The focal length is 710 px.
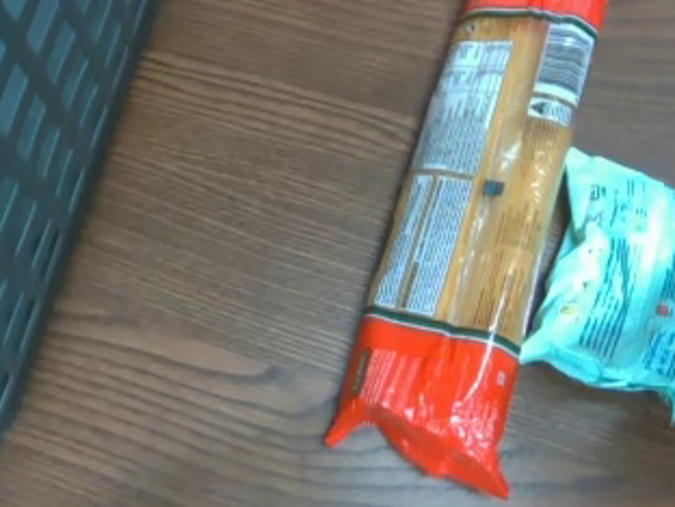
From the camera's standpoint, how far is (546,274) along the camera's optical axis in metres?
0.375

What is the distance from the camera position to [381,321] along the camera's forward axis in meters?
0.347

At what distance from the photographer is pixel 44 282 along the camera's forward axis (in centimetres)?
34.7

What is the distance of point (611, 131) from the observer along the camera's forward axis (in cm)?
40.6

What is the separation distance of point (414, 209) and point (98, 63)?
0.573 ft

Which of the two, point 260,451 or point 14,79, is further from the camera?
point 260,451

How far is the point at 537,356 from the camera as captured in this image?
0.345 meters

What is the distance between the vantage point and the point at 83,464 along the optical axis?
0.355 metres

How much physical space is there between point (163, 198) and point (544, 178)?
0.678 ft

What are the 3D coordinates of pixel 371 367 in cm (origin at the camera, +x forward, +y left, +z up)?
(33.9, -1.6, -5.5)

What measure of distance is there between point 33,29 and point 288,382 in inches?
8.04

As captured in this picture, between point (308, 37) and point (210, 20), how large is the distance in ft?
0.204

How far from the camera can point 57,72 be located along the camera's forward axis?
0.301 metres

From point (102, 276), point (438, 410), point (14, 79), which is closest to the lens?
point (14, 79)

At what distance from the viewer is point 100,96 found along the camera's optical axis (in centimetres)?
36.0

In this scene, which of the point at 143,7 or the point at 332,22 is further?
the point at 332,22

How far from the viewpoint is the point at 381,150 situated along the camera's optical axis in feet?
1.327

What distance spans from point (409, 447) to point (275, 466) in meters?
0.069

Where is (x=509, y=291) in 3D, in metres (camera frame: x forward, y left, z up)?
(0.340, -0.082, -0.018)

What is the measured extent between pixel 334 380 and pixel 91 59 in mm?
200

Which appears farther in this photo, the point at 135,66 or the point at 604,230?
the point at 135,66

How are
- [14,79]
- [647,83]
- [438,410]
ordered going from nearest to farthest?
[14,79] → [438,410] → [647,83]

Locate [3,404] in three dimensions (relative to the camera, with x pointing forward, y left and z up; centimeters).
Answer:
(33.2, 16.3, -7.3)
